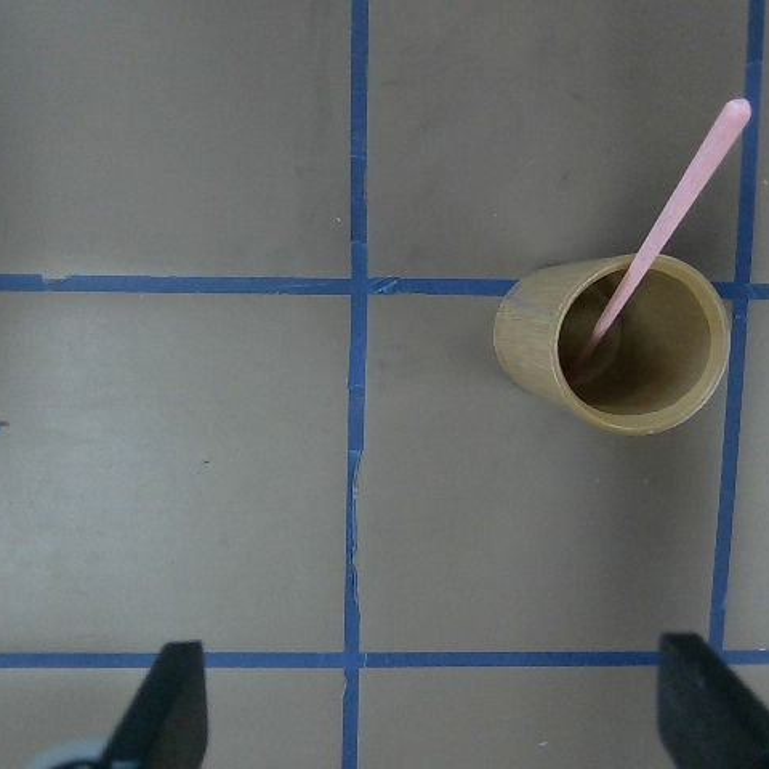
Question: Suppose you tipped the photo onto its side so its top edge faced right. Which of the tan bamboo cylinder at 617,343 or the pale-pink chopstick at 665,225 would sit nearer the right edge?
A) the tan bamboo cylinder
B) the pale-pink chopstick
Answer: B)

Question: If someone denied that the tan bamboo cylinder at 617,343 is nearer the camera than the pale-pink chopstick at 665,225, would they be wrong or right?
A) right
B) wrong
Answer: A)

Question: If a robot cleared objects in order of distance from the camera, nearest first, would the pale-pink chopstick at 665,225 be cleared before the tan bamboo cylinder at 617,343?
A) yes
B) no
Answer: A)

Question: If a grasp were aimed at the exact centre of this view, on which side of the tan bamboo cylinder at 617,343 would the gripper close, right or left?
A) right
B) left
Answer: B)

